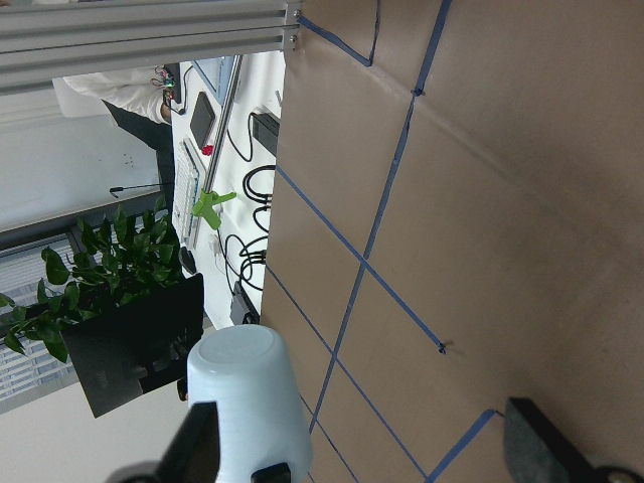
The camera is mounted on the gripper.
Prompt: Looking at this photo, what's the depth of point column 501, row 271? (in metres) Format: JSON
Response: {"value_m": 0.453}

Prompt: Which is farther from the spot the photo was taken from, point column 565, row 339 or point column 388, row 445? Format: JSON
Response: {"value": "point column 388, row 445"}

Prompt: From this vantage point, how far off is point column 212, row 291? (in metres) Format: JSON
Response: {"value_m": 1.550}

